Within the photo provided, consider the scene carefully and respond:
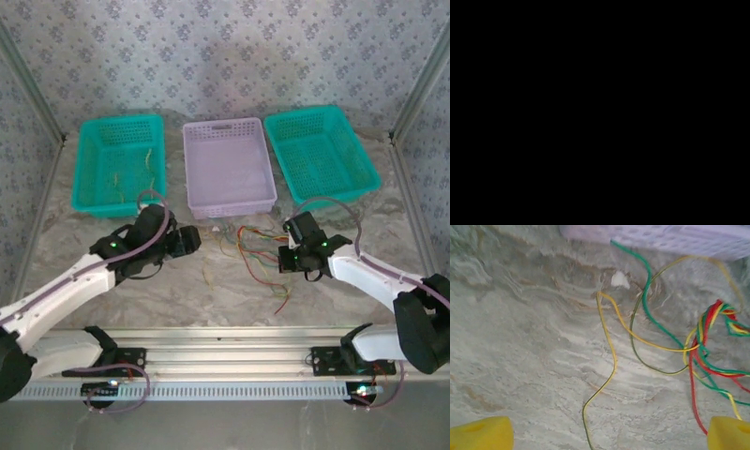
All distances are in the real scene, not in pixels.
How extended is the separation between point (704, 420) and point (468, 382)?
246 mm

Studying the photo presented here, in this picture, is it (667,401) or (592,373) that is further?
(667,401)

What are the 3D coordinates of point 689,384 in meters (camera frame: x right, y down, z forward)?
(0.100, 0.053, 0.287)

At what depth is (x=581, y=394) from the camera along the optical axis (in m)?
0.237

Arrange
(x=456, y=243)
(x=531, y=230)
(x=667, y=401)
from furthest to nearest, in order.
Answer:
1. (x=667, y=401)
2. (x=531, y=230)
3. (x=456, y=243)

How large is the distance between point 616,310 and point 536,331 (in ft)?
0.273

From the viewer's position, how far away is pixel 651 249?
279 mm

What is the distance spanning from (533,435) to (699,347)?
17.1cm

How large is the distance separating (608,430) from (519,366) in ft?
0.333

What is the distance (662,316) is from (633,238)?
89 mm

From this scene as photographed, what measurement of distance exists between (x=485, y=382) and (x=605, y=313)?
0.405 ft

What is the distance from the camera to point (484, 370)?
207 millimetres

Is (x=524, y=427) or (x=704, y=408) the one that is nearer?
(x=524, y=427)

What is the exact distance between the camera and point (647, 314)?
0.275 m

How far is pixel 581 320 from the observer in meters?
0.244

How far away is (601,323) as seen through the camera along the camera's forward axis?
252mm

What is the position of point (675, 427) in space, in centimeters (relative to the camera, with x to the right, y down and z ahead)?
(8.1, 9.6, 27.3)

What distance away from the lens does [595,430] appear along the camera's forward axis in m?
0.238

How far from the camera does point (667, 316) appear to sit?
11.20 inches

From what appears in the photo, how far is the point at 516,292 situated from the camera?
0.223 metres

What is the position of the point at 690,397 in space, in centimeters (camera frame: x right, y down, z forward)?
(10.1, 6.7, 28.5)

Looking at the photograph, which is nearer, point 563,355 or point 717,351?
point 563,355

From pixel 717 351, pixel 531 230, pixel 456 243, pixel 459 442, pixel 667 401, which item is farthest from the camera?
pixel 717 351
